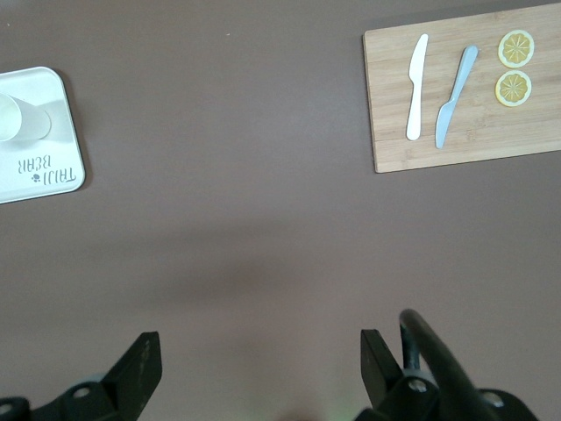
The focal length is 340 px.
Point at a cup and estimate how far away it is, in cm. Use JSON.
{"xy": [24, 122], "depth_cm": 56.7}
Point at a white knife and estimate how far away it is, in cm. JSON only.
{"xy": [417, 60], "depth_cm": 56.7}
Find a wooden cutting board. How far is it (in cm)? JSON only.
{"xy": [486, 131], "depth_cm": 58.2}
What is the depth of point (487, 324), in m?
0.642
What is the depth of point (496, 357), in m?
0.650
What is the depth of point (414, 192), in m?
0.611
